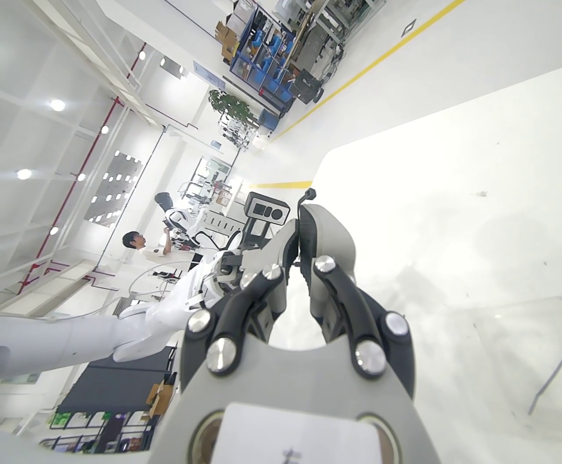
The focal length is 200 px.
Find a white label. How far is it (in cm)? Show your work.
Position in the image: (254, 434)
Edge pixels: (219, 433), (377, 433)
Size in pixels = 377 - 219 = 158 px
Actual size: about 3.6 cm
Distance = focal length * actual size / size in pixels = 200 * 3.6 / 158 = 4.6 cm
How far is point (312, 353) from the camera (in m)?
0.060
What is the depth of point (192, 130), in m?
5.921
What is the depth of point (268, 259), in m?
0.097
